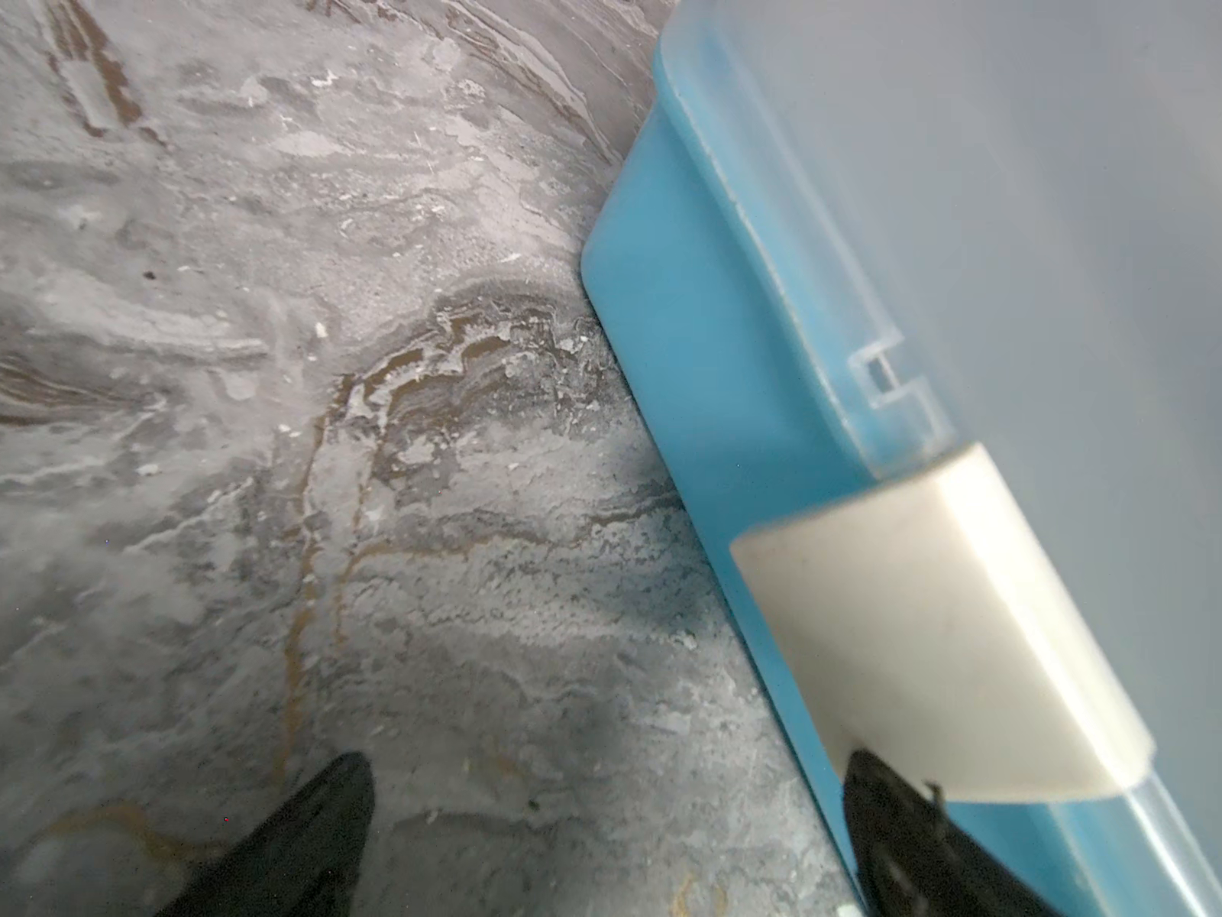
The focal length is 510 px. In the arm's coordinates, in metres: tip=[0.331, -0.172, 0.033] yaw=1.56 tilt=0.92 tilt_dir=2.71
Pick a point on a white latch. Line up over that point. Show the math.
White latch: at (934, 636)
Going straight down, the gripper lands at: (544, 704)
Gap right in the image ~ 0.035 m
Gap up in the image ~ 0.014 m
Image right, in the arm's axes = (cos(yaw), sin(yaw)) = (cos(1.56), sin(1.56)) = (0.011, 1.000)
Image up, in the arm's axes = (-sin(yaw), cos(yaw)) = (-1.000, 0.011)
Move = gap right * image right + gap up * image up = 0.035 * (0.011, 1.000) + 0.014 * (-1.000, 0.011) = (-0.014, 0.035) m
New position = tip + move = (0.331, -0.172) + (-0.014, 0.035) = (0.317, -0.137) m
Length of the move = sqrt((-0.014)**2 + 0.035**2) = 0.038 m
Already lined up (within 0.02 m)? 0.038 >= 0.02, so no
